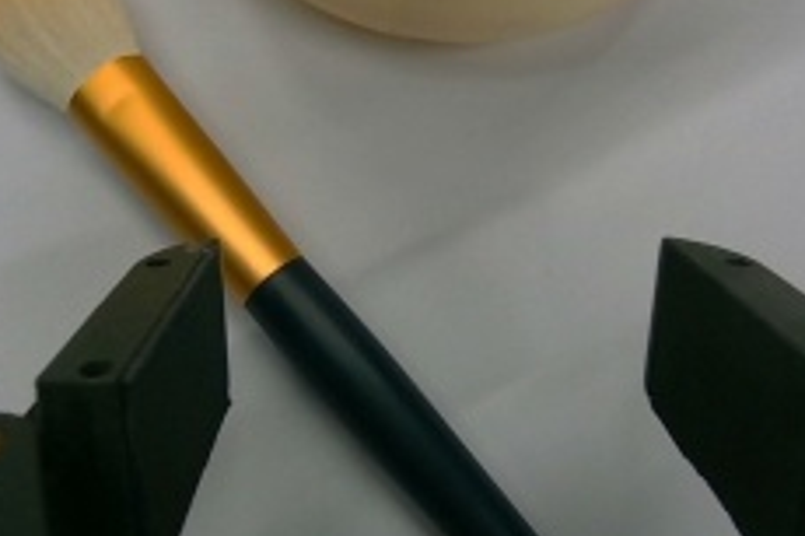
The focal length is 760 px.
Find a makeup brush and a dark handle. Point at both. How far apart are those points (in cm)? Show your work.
Makeup brush: pixel (43, 5), depth ≈ 13.2 cm
Dark handle: pixel (351, 373), depth ≈ 12.1 cm
Offset in the image plane ≈ 8.2 cm
Depth offset = 13.2 − 12.1 = 1.1 cm
Straight-line distance = √(offset in the image plane² + depth offset²) = √(8.2² + 1.1²) = 8.3 cm
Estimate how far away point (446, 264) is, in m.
0.134
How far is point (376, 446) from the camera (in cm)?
12.1
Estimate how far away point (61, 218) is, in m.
0.132
